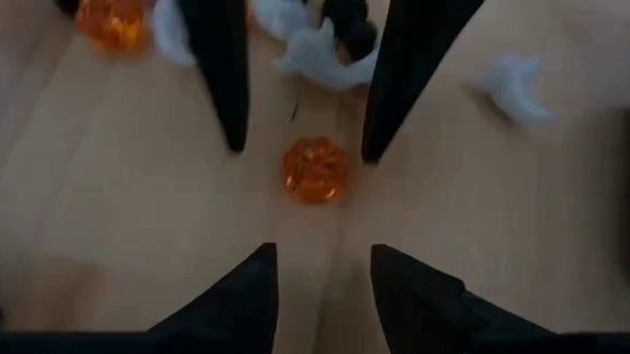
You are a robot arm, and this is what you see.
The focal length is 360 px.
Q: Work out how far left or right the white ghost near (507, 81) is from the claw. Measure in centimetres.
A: 7.4 cm right.
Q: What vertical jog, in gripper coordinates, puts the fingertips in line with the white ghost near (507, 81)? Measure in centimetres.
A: 5.2 cm up.
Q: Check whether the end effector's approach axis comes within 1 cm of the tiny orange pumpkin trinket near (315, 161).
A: No.
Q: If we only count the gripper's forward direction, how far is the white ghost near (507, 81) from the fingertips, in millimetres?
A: 55 mm.
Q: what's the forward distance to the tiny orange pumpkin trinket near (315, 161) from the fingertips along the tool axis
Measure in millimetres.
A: 24 mm.
